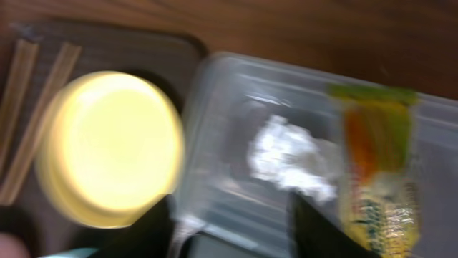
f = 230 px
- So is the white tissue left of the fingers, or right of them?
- The lateral correction needed for the white tissue is to the right.
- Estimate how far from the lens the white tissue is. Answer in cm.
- The distance from the camera to the white tissue comes out to 21.4 centimeters.
